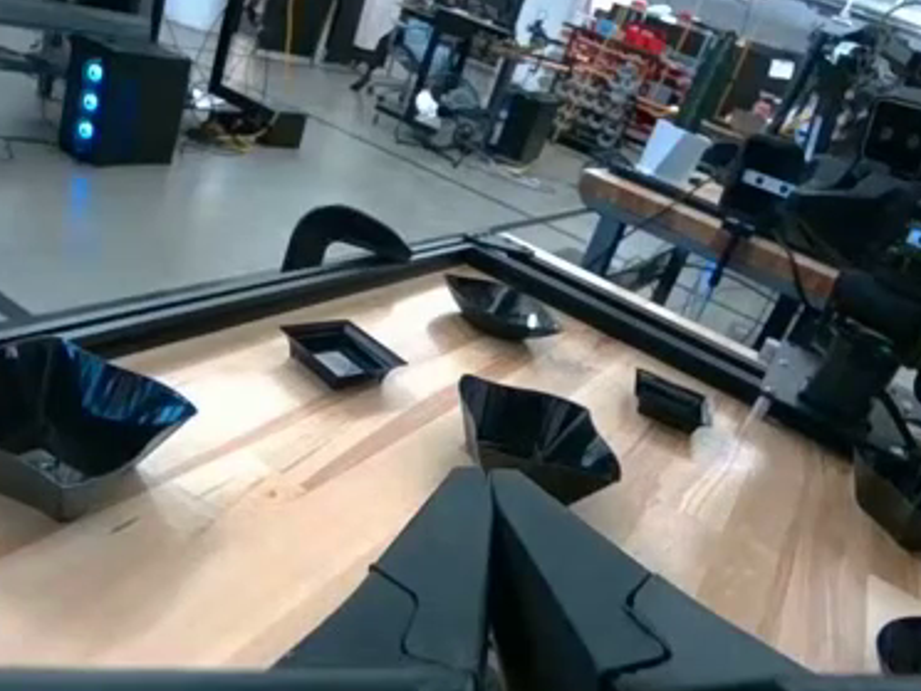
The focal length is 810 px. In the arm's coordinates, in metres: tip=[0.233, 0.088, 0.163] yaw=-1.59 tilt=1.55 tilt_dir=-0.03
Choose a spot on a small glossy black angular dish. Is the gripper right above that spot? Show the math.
Small glossy black angular dish: at (40, 417)
Where the gripper would land: below the image
Gap right in the image ≈ -0.142 m
Gap up in the image ≈ 0.228 m
Image right, in the arm's axes = (cos(yaw), sin(yaw)) = (cos(-1.59), sin(-1.59)) = (-0.019, -1.000)
Image up, in the arm's axes = (-sin(yaw), cos(yaw)) = (1.000, -0.019)
Move = gap right × image right + gap up × image up = -0.142 × (-0.019, -1.000) + 0.228 × (1.000, -0.019) = (0.231, 0.138) m
New position = tip + move = (0.233, 0.088) + (0.231, 0.138) = (0.464, 0.226) m
Length of the move = √(0.231² + 0.138²) = 0.269 m
Lined up (within 0.02 m)? 0.269 ≥ 0.02, so no
